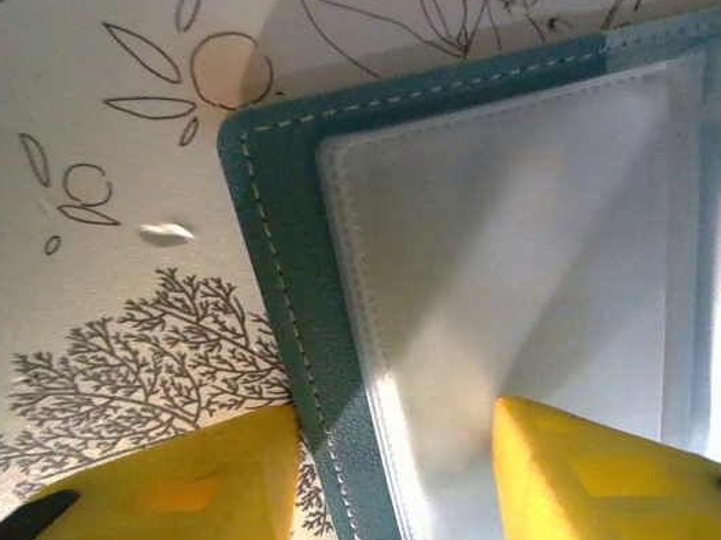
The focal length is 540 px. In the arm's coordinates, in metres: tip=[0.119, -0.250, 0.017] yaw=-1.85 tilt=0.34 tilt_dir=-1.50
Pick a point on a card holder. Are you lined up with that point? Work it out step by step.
Card holder: pixel (575, 225)
Spot straight below the gripper: (396, 427)
Gap right in the image ≈ 0.029 m
Gap up in the image ≈ 0.035 m
Image right, in the arm's axes = (cos(yaw), sin(yaw)) = (cos(-1.85), sin(-1.85)) = (-0.276, -0.961)
Image up, in the arm's axes = (-sin(yaw), cos(yaw)) = (0.961, -0.276)
Move = gap right × image right + gap up × image up = 0.029 × (-0.276, -0.961) + 0.035 × (0.961, -0.276) = (0.026, -0.038) m
New position = tip + move = (0.119, -0.250) + (0.026, -0.038) = (0.145, -0.288) m
Length of the move = √(0.026² + (-0.038)²) = 0.046 m
Lined up (within 0.02 m)? 0.046 ≥ 0.02, so no
